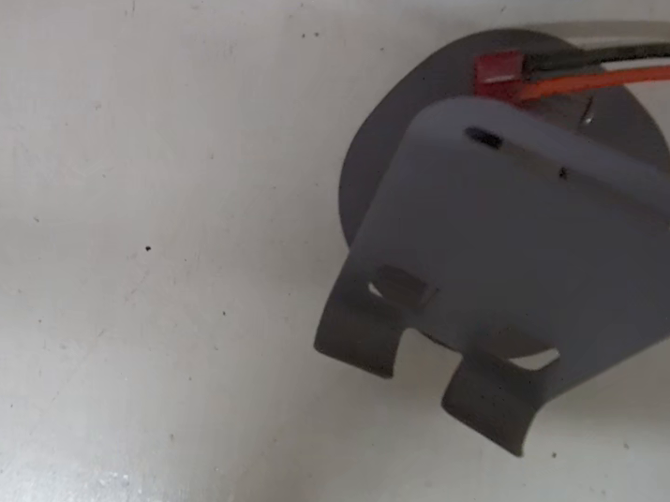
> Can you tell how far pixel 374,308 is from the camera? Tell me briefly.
16.9 cm.
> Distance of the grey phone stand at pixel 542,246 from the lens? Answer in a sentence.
I'd estimate 13.0 cm.
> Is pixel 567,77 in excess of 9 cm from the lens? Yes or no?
Yes.
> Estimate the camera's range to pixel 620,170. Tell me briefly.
About 11.0 cm from the camera.
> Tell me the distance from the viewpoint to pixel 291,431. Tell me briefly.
Depth: 19.4 cm.
